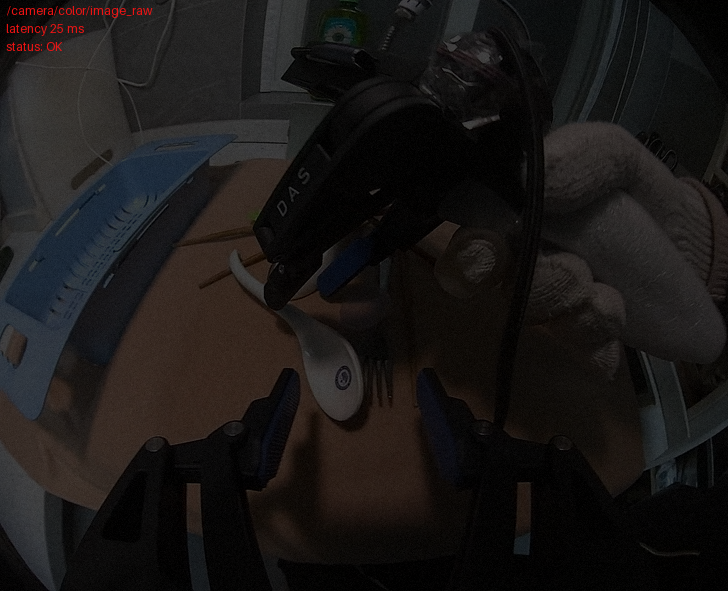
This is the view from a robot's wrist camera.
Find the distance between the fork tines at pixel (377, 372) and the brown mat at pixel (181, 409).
approx. 5.5 inches
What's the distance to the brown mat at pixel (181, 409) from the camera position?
approx. 6.0 inches
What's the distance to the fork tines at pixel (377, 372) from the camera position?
approx. 7.4 inches
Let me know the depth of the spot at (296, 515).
approx. 4.9 inches
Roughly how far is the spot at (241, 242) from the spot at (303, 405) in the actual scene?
approx. 6.7 inches
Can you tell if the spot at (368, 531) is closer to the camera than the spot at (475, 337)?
yes
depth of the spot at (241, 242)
approx. 9.9 inches
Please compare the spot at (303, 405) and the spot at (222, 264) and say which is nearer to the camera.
the spot at (303, 405)
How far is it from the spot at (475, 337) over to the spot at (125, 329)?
approx. 11.7 inches
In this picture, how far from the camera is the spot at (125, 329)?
approx. 6.8 inches
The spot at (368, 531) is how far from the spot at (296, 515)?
approx. 1.7 inches
